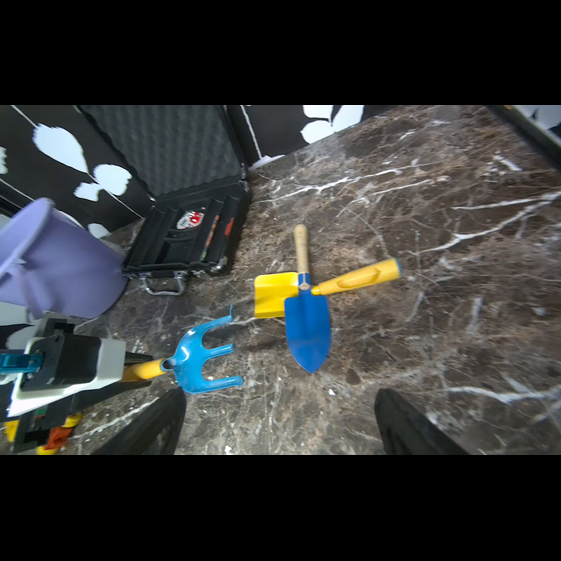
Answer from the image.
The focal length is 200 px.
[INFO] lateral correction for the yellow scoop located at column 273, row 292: Left 0.8 centimetres
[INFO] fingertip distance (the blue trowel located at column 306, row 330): 17.3 centimetres
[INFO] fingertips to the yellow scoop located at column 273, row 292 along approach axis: 20.2 centimetres
